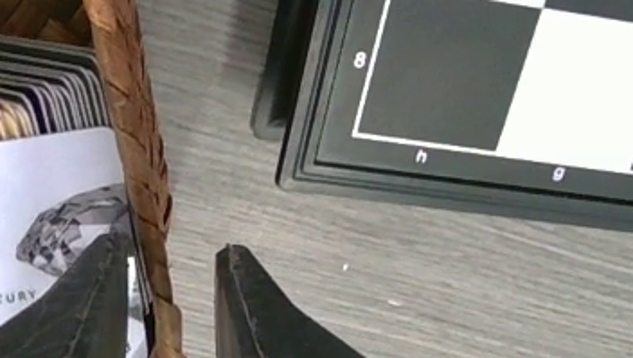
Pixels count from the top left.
what depth is the point at column 621, row 35 at
Measure in cm. 19.2cm
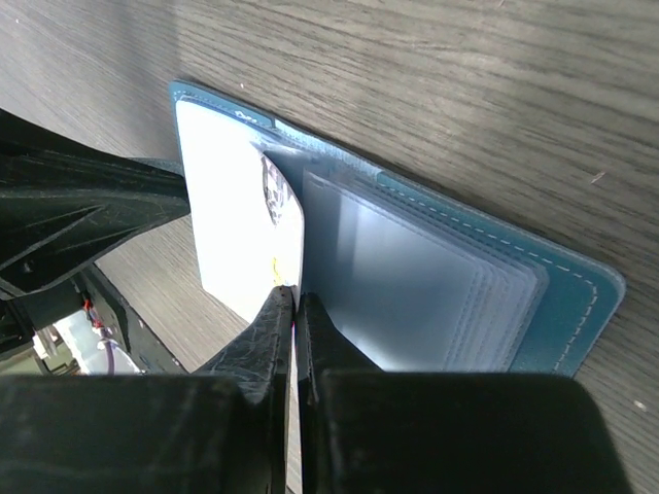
what depth is the point at column 406, row 117 at
Measure in cm. 10.8cm
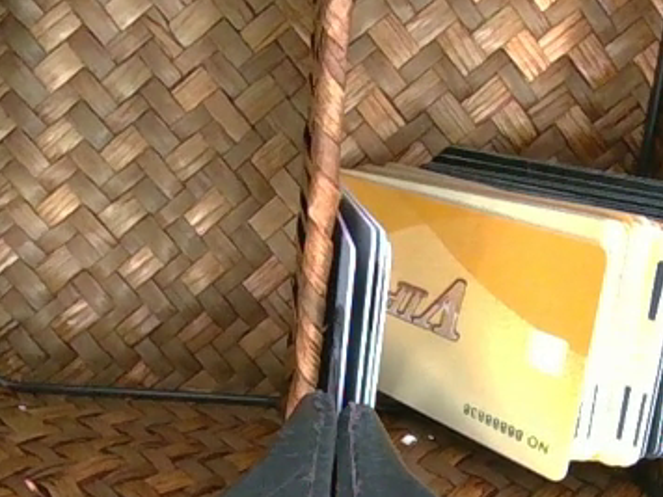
what depth is the point at column 427, row 177 at
Measure in cm. 20.4cm
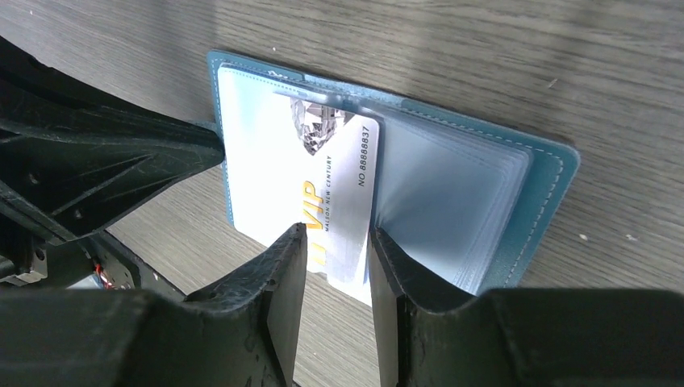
what depth is the point at column 513, row 243 at
Measure in cm. 12.2cm
